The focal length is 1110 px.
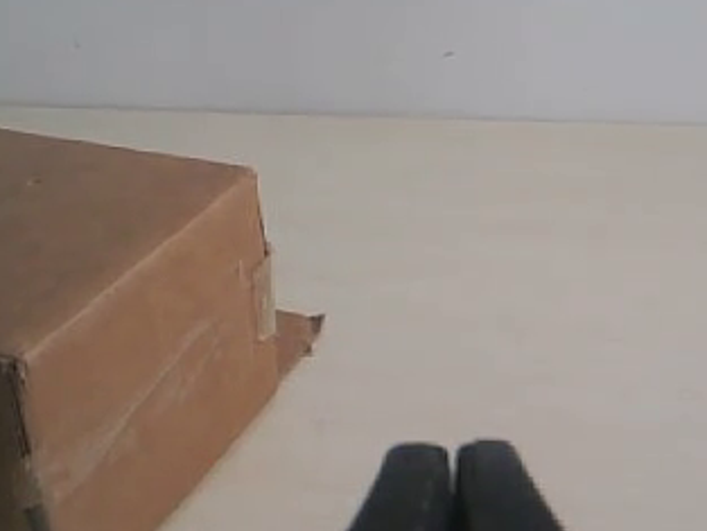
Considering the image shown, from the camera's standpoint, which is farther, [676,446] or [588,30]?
[588,30]

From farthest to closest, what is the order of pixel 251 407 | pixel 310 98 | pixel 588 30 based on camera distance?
pixel 310 98 → pixel 588 30 → pixel 251 407

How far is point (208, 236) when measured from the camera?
0.38 metres

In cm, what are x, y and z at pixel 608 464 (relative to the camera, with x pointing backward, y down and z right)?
(-40.7, 7.3, 9.4)

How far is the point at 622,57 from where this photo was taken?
64.4cm

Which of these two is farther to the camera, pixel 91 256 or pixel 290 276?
pixel 290 276

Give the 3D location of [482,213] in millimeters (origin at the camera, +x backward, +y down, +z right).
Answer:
(-577, -27, 67)

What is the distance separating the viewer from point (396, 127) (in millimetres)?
681

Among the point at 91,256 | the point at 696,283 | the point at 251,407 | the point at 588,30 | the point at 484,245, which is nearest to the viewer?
the point at 91,256

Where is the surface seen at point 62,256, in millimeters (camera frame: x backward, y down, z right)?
(-356, -3, -90)

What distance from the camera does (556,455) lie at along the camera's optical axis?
413mm

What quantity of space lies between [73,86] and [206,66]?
95 mm

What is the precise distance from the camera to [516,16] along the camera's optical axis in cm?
64.6

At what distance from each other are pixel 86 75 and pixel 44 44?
0.106ft

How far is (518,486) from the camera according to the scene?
10.5 cm

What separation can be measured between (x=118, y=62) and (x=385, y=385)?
14.21 inches

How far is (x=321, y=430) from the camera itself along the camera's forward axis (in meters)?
0.44

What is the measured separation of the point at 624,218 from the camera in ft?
1.85

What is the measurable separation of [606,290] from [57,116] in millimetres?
402

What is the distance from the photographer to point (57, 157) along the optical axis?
0.42 metres

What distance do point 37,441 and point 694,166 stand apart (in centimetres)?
40.8

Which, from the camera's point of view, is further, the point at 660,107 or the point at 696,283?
the point at 660,107

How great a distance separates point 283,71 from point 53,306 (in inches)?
15.61
